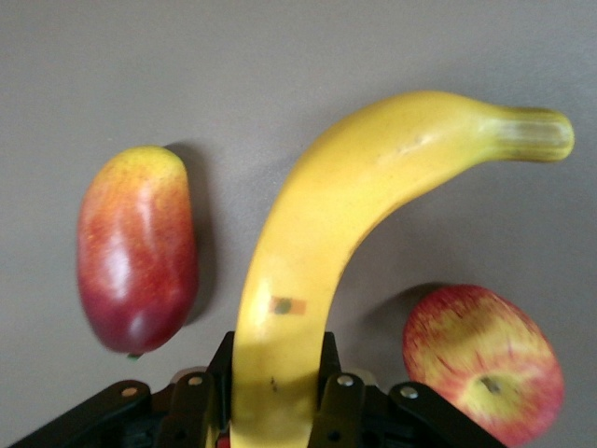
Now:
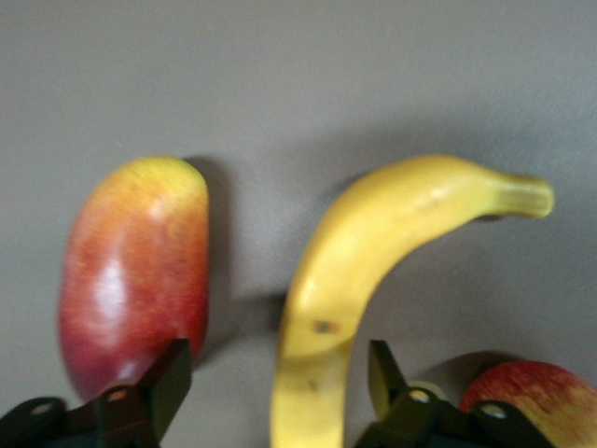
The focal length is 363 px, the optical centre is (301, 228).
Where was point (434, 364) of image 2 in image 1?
[387, 297]
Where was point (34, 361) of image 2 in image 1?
[62, 327]
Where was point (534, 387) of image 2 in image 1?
[455, 302]
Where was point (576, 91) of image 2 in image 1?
[481, 60]
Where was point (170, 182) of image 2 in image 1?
[153, 165]
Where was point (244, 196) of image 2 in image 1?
[219, 172]
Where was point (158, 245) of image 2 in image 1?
[149, 217]
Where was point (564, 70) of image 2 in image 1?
[471, 42]
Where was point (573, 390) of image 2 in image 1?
[481, 300]
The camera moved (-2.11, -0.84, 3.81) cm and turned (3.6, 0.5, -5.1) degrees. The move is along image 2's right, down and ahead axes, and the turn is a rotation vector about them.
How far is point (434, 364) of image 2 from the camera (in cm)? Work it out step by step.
Match in image 1: (387, 297)
Lens distortion: small
With the camera's turn undone = (387, 297) rotated by (-3.6, -0.5, 5.1) degrees = (377, 328)
Parallax in x = 377 - 434 = -57 px
Pixels from centre = 377 - 301 = 76 px
Depth = (focal length · move right - pixels from centre · move ahead) / parallax = (363 · (-2.11) - 76 · 3.81) / (-57) = (-765.93 - 289.56) / (-57) = -1055.49 / (-57) = 18.5 cm
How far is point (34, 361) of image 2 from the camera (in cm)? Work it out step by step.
Match in image 1: (62, 327)
Lens distortion: small
With the camera's turn undone = (62, 327) rotated by (-3.6, -0.5, 5.1) degrees = (44, 330)
Parallax in y = 330 - 361 = -31 px
Pixels from centre = 330 - 228 = 102 px
Depth = (focal length · move down - pixels from centre · move ahead) / parallax = (363 · (-0.84) - 102 · 3.81) / (-31) = (-304.92 - 388.62) / (-31) = -693.54 / (-31) = 22.4 cm
